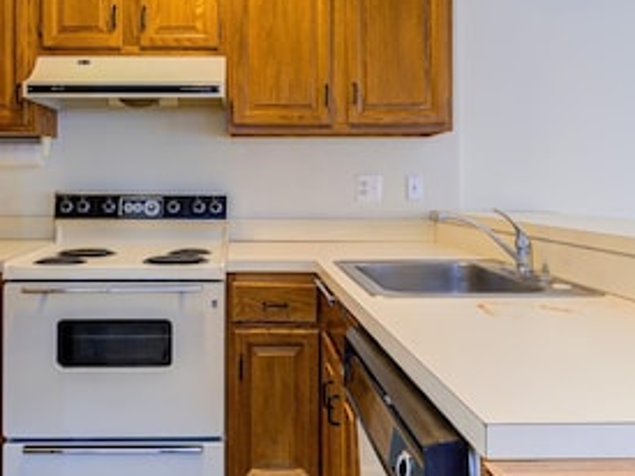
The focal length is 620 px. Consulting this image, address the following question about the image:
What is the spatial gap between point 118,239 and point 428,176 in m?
1.38

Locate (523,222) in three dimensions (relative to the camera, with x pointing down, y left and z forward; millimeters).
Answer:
(-62, -683, 2181)

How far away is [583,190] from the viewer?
2907 mm

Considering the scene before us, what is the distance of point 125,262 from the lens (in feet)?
7.21

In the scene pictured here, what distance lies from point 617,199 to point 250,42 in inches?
71.0

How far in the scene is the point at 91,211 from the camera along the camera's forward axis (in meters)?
2.57

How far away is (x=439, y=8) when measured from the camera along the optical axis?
2461mm

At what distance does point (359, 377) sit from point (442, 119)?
146 cm

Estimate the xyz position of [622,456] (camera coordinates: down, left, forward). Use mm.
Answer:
(252, -353, 797)

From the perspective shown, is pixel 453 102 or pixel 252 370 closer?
pixel 252 370

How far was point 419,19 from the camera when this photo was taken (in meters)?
2.46

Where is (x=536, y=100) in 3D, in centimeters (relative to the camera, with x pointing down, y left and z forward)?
(-63, -97, 285)

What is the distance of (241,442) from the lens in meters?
2.25

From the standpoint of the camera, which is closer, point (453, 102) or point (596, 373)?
point (596, 373)

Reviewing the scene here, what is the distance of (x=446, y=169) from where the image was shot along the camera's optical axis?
2787 mm

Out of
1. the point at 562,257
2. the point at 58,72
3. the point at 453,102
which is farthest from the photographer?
the point at 453,102

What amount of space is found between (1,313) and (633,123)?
2784 millimetres

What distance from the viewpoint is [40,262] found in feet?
6.93

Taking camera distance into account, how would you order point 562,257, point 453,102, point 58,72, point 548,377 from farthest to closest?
1. point 453,102
2. point 58,72
3. point 562,257
4. point 548,377

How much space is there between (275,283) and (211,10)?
111 centimetres

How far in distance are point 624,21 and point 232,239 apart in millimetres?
2032

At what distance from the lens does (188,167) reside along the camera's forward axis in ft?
8.70
